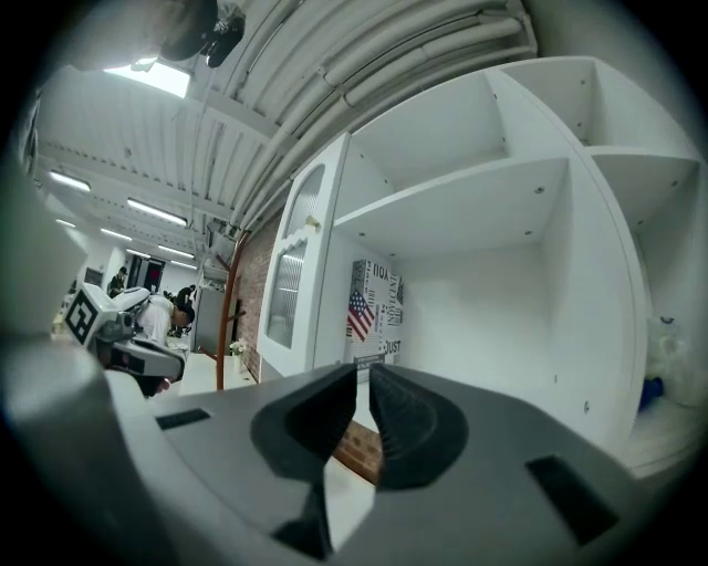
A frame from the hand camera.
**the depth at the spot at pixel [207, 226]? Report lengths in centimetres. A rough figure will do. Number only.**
258

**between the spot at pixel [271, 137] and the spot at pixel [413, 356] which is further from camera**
spot at pixel [271, 137]

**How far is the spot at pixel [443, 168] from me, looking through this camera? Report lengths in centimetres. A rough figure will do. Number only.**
43

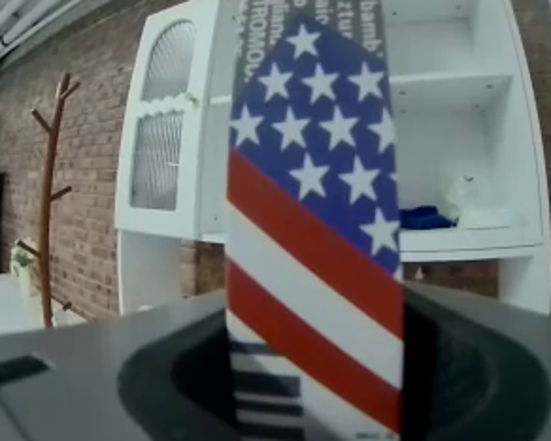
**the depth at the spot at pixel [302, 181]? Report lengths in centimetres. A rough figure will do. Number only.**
7

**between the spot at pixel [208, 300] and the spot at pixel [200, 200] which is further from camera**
spot at pixel [200, 200]

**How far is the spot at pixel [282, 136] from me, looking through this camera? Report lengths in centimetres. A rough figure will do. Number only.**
7

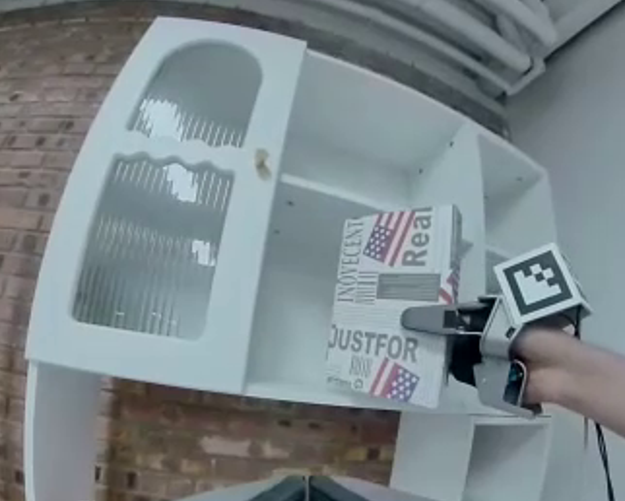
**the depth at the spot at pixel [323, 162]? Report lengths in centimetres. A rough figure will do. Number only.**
78

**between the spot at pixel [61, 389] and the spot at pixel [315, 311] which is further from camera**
spot at pixel [315, 311]

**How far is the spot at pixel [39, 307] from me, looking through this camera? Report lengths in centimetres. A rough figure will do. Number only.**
29

